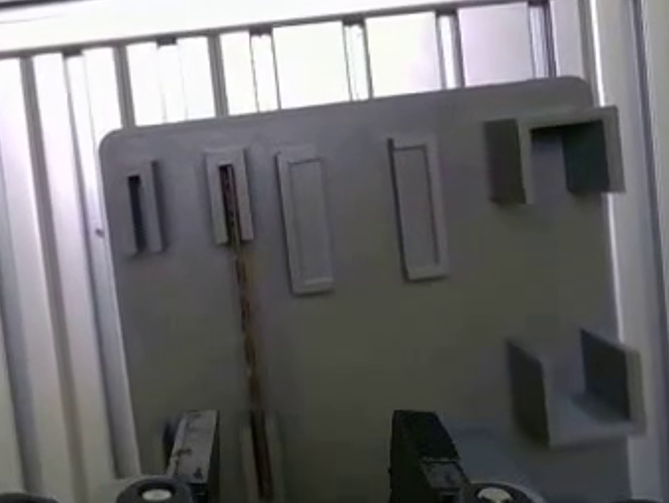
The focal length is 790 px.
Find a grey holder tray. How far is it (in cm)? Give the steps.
Position in the image: (424, 232)
Opposite edges: (130, 382), (611, 323)
Span in the image = √((611 − 130)² + (382 − 323)²) = 485 px
Actual span ≈ 20.5 cm
Distance from the camera = focal length × actual span ÷ span in the image = 790 × 20.5 ÷ 485 = 33.4 cm
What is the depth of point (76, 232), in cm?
33.1
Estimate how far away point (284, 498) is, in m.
0.311
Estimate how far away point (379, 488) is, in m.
0.332
